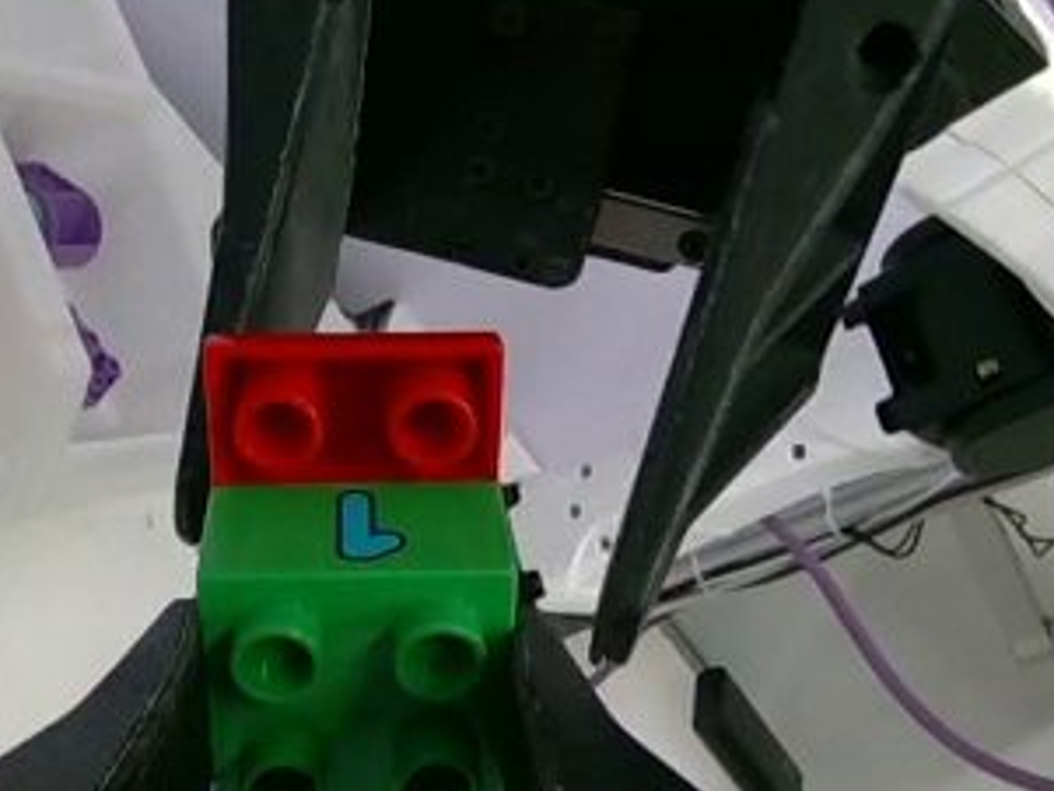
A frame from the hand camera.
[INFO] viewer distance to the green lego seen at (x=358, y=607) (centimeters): 13.4
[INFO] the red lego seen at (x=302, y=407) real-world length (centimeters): 3.2
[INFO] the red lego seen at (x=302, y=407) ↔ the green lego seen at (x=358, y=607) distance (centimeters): 2.3
